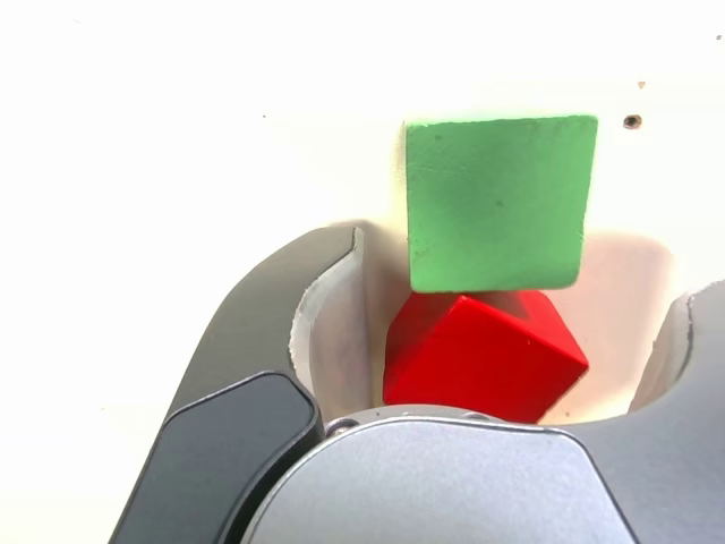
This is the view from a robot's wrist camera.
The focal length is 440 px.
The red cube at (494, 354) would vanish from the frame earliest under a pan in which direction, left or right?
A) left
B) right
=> A) left
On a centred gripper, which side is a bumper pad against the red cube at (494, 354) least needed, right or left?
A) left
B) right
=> A) left
